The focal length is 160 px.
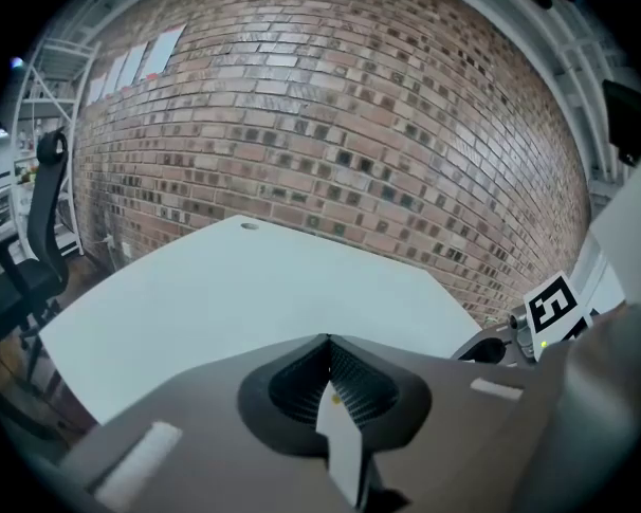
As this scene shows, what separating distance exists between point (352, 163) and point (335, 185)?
0.311 feet

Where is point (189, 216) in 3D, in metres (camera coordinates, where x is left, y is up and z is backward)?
(0.552, 0.169, -0.556)

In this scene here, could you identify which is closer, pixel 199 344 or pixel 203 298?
pixel 199 344

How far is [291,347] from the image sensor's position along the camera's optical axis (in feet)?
0.297

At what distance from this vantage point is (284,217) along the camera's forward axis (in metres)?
0.562

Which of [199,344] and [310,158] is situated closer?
[199,344]

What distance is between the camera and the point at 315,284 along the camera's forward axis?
0.305m

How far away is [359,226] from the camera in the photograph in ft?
1.870

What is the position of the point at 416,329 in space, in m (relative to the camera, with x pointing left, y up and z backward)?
(-0.179, -0.138, -0.255)

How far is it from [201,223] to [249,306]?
57.4cm

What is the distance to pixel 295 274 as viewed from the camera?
0.314 m

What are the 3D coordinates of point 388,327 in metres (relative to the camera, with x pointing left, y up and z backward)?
(-0.116, -0.122, -0.245)

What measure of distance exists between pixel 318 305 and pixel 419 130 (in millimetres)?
649

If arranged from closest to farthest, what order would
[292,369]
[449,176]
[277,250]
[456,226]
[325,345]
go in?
[292,369], [325,345], [277,250], [449,176], [456,226]

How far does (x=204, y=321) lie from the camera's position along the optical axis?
0.527 ft

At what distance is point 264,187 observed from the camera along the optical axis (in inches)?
20.41

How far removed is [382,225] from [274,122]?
52.8 centimetres

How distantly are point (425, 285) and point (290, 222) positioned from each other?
1.704 feet

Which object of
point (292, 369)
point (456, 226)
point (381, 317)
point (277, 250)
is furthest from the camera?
point (456, 226)

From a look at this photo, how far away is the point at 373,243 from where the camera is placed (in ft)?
1.950

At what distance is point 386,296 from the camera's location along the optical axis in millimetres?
336

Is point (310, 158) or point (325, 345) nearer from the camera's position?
point (325, 345)

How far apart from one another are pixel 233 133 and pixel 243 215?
0.987 feet
